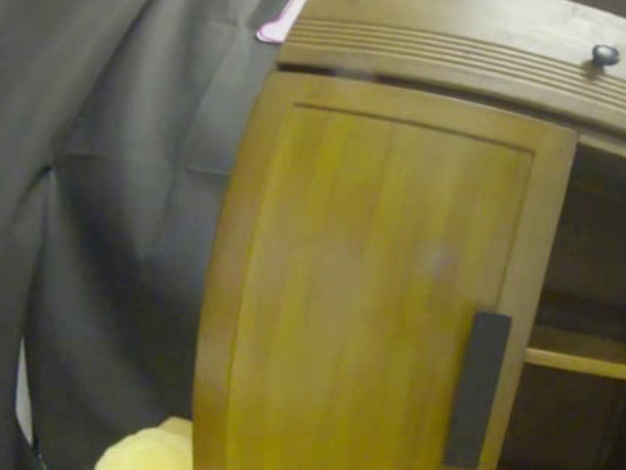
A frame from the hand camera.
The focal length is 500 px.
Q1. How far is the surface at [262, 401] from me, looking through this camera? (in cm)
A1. It's 42.5 centimetres away.

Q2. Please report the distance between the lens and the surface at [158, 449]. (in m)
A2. Depth: 0.607 metres.

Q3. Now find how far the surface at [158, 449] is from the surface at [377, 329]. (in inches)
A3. Close to 16.4 inches.

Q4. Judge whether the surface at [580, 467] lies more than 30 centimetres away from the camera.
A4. yes

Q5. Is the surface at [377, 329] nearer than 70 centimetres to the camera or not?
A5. yes

